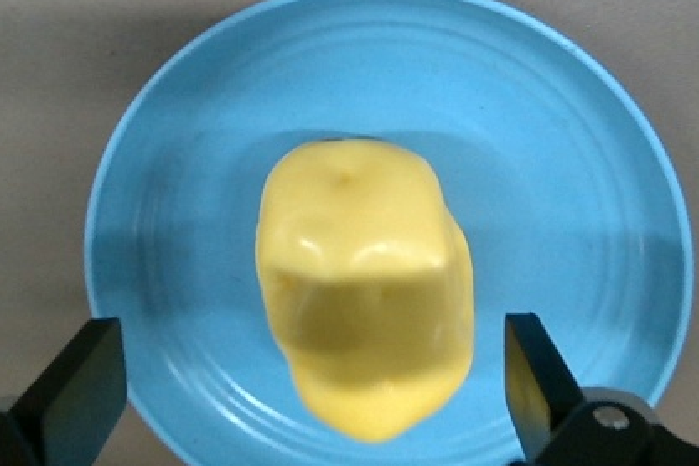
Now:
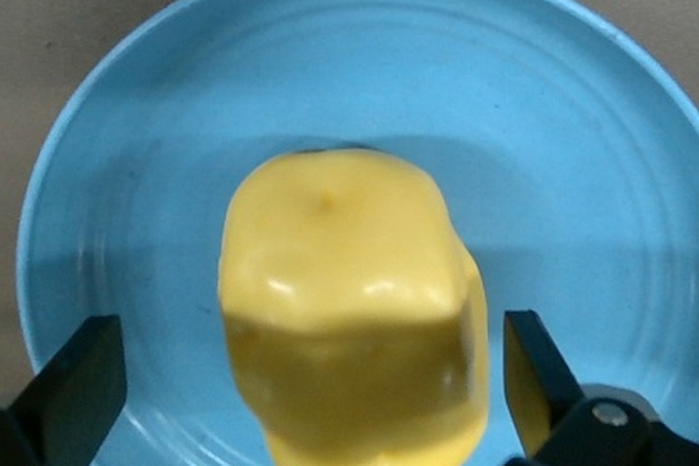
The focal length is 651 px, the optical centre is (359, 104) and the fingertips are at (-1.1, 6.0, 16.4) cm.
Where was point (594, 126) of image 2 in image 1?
[562, 125]
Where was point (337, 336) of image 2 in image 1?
[352, 282]
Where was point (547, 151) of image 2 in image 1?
[524, 145]
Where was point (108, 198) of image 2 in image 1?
[159, 182]
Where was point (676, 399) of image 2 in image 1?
[629, 354]
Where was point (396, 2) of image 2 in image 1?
[401, 22]
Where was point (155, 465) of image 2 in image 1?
[194, 412]
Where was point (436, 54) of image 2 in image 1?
[434, 64]
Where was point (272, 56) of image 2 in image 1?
[299, 64]
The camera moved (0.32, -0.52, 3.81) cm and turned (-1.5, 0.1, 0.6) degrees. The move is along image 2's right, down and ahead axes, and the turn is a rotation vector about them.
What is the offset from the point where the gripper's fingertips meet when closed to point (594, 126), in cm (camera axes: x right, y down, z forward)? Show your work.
Match in image 1: (562, 125)
Lens distortion: small
Corrected for the turn = (562, 125) rotated by (1.5, -0.1, -0.6) degrees = (561, 106)
Shift in x = 561 - 594 = -33 px
Pixels from centre = 561 - 359 = 202 px
Depth = (focal length * move right - pixels from centre * move ahead) / shift = (651 * 0.32 - 202 * 3.81) / (-33) = (208.32 - 769.62) / (-33) = -561.3 / (-33) = 17.0 cm
Right of the camera = (x - centre x) * depth / focal length = (594 - 359) * 17.0 / 651 = 6.1 cm
Down from the camera = (y - centre y) * depth / focal length = (126 - 104) * 17.0 / 651 = 0.6 cm
Offset = (right, down, depth) - fingertips = (6.1, 0.6, 17.0) - (-1.1, 6.0, 16.4) = (7.2, -5.4, 0.6) cm
If I closed now, would that point be between the fingertips? no
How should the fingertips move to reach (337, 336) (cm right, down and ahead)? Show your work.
Match in image 1: (352, 282)
Lens distortion: small
Corrected for the turn = (352, 282) rotated by (1.5, -0.1, -0.6) degrees = (353, 264)
Shift in y = 264 - 336 = -72 px
Pixels from centre = 264 - 104 = 160 px
Depth = (focal length * move down - pixels from centre * move ahead) / shift = (651 * (-0.52) - 160 * 3.81) / (-72) = (-338.52 - 609.6) / (-72) = -948.12 / (-72) = 13.2 cm
Right of the camera = (x - centre x) * depth / focal length = (337 - 359) * 13.2 / 651 = -0.4 cm
Down from the camera = (y - centre y) * depth / focal length = (336 - 104) * 13.2 / 651 = 4.7 cm
Offset = (right, down, depth) - fingertips = (-0.4, 4.7, 13.2) - (-1.1, 6.0, 16.4) = (0.7, -1.3, -3.2) cm
If I closed now, would that point be between the fingertips? maybe
